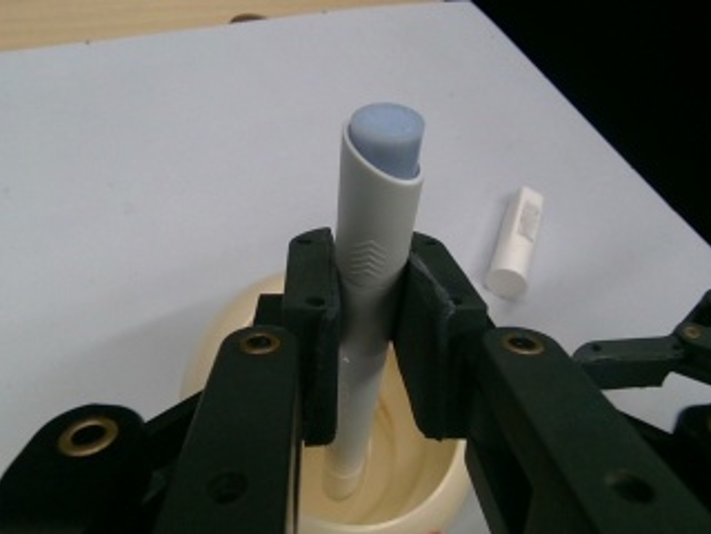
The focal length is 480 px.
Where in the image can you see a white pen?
[369, 236]

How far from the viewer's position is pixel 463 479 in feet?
0.507

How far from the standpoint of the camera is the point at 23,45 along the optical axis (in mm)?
322

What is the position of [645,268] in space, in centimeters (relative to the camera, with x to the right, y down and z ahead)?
(23.0, 0.1, 39.5)

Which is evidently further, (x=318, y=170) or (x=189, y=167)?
(x=318, y=170)

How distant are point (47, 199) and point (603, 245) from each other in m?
0.391

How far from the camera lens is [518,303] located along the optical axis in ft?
1.085

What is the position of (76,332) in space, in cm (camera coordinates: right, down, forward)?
(-13.7, 3.2, 22.7)

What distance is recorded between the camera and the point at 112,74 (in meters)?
0.314

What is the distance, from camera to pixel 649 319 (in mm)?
367

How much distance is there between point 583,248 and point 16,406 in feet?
1.244

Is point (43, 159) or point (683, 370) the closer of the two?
point (683, 370)

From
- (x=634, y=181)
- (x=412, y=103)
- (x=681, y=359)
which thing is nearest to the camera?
(x=681, y=359)

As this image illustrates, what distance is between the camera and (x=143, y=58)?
1.082 feet

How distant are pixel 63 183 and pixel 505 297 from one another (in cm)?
28.2

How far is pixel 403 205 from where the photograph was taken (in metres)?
0.088

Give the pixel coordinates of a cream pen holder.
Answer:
(414, 468)

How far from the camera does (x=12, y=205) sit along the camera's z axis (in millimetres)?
247
